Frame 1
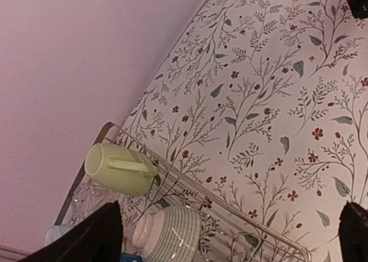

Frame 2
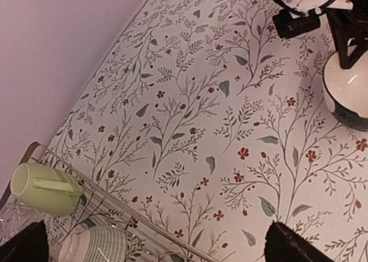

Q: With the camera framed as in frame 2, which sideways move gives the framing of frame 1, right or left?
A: left
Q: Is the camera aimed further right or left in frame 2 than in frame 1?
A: right
